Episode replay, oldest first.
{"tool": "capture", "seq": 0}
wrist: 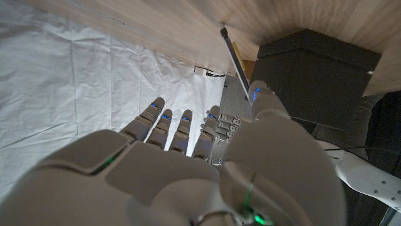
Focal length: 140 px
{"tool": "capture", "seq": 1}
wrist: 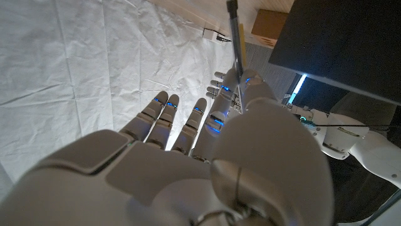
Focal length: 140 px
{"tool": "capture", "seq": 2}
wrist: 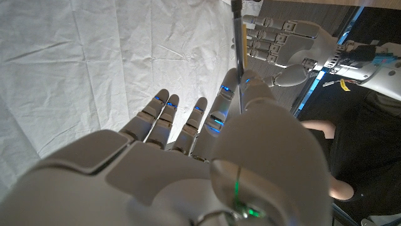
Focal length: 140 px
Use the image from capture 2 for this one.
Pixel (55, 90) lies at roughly 0.444m from the camera.
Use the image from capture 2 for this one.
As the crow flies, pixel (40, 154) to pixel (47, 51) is 0.345m.
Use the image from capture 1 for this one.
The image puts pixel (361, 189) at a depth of 1.331m.
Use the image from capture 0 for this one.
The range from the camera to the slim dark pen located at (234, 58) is 0.169m.
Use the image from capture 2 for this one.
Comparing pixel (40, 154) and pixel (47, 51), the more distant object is pixel (40, 154).
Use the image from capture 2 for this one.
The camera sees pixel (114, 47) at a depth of 0.495m.
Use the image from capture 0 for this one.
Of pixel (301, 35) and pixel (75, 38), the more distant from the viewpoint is pixel (75, 38).
